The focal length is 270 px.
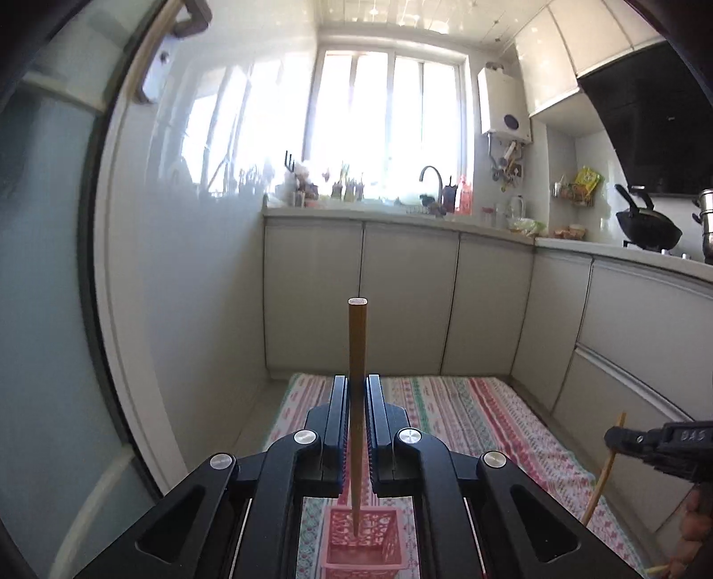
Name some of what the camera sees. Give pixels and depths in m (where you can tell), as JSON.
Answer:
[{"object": "long brown wooden chopstick", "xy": [357, 356]}, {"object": "bright window", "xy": [383, 125]}, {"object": "small pink plastic lattice basket", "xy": [363, 546], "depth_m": 0.248}]

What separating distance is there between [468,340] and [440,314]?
0.196m

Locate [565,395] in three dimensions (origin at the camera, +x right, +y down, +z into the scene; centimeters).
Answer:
(81.4, 32.7, 81.6)

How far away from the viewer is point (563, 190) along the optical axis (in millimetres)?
1131

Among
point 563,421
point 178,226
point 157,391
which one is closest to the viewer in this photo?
point 157,391

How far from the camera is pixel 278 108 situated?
922 mm

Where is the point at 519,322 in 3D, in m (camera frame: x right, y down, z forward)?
(0.784, 0.047, 1.171)

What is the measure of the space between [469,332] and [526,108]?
5.244 ft

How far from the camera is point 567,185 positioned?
111.4cm

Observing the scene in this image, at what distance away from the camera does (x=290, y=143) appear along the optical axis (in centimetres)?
124.5

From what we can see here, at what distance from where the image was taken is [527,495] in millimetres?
47

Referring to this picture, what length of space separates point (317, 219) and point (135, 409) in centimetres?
95.7

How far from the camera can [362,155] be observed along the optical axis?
1576 millimetres

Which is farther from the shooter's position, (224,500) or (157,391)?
(157,391)

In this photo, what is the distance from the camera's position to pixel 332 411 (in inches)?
3.64

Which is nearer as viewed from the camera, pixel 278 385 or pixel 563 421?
pixel 563 421

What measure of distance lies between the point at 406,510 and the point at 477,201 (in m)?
1.719

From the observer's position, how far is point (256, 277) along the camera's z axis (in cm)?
102.0
